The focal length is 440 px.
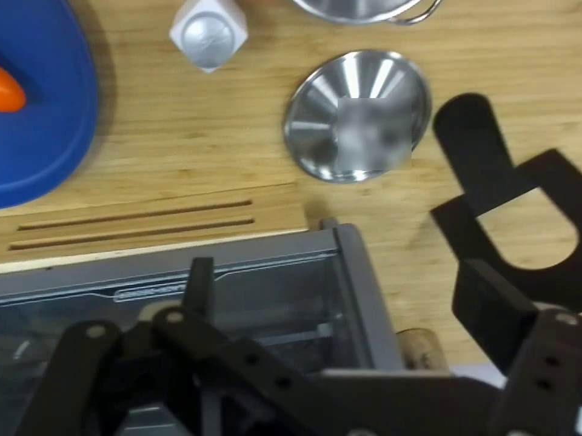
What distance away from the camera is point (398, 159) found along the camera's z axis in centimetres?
40.6

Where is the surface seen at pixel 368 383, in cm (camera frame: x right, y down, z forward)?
(1.6, 3.5, 9.5)

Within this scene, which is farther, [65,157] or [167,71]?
[65,157]

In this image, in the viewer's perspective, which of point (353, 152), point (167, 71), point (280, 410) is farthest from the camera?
point (353, 152)

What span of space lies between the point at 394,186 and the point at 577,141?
16.5 cm

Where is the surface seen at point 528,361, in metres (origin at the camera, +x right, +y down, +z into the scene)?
(0.048, 0.029, 0.095)

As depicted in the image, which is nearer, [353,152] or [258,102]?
[258,102]

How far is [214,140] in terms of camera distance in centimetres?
38.0

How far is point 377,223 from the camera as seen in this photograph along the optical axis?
46.7 cm

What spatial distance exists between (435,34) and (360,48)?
0.185 feet

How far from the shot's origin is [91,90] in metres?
0.320

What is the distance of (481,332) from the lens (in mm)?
148

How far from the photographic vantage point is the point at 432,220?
473mm

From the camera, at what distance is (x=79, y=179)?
0.389 meters

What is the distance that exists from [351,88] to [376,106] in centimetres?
2.8

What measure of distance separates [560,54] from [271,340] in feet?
1.109

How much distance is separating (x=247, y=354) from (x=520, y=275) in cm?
32.2

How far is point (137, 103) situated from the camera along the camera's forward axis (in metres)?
0.350

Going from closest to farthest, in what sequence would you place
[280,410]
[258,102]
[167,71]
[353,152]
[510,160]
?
1. [280,410]
2. [167,71]
3. [258,102]
4. [353,152]
5. [510,160]

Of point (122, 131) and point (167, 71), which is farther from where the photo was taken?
point (122, 131)

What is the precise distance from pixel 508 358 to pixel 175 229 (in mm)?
301

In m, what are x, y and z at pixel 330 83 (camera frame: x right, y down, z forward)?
(0.030, -0.106, 0.354)

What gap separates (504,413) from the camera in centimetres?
7.7
